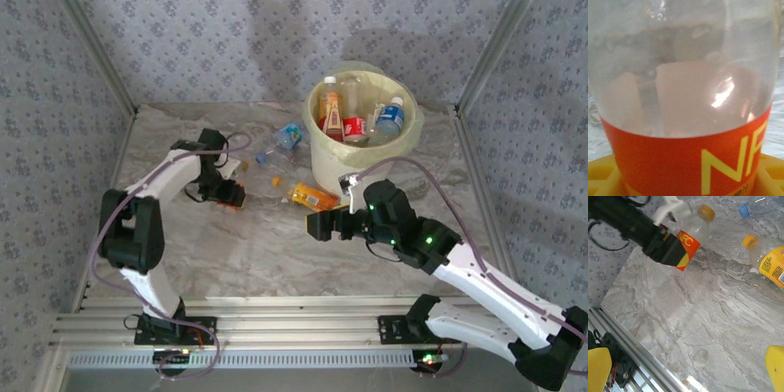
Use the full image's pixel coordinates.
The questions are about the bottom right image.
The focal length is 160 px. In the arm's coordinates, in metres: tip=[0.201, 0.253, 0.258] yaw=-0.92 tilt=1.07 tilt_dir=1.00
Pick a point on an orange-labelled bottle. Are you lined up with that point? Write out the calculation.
Orange-labelled bottle: pixel (783, 275)
Spot straight below the gripper: (763, 374)
Error right in the image ≈ 0.076 m
Error up in the image ≈ 0.138 m
Image right, in the arm's axes = (cos(yaw), sin(yaw)) = (cos(-0.92), sin(-0.92)) = (0.606, -0.796)
Image up, in the arm's axes = (-sin(yaw), cos(yaw)) = (0.796, 0.606)
Move = error right · image right + error up · image up = 0.076 · (0.606, -0.796) + 0.138 · (0.796, 0.606) = (0.156, 0.023) m
New position = tip + move = (0.201, 0.253) + (0.156, 0.023) = (0.357, 0.276) m
Length of the move = √(0.156² + 0.023²) = 0.158 m
Lined up (within 0.02 m)? 0.158 ≥ 0.02, so no
